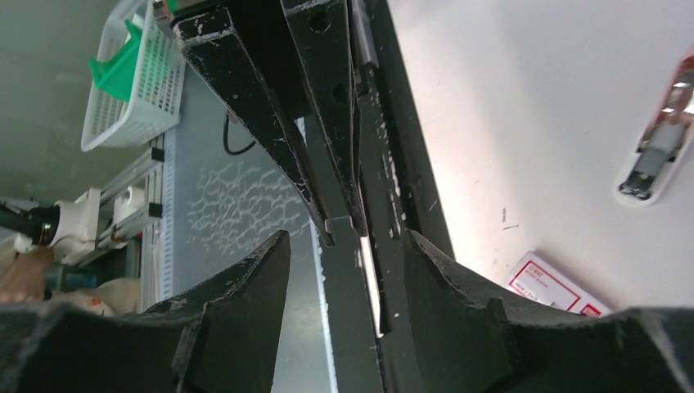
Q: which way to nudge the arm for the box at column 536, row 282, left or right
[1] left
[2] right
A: 2
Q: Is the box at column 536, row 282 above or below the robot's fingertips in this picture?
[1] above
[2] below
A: 2
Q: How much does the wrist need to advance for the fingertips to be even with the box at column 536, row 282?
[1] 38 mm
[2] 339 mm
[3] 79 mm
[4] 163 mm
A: 1
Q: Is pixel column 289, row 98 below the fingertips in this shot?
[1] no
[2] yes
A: 1
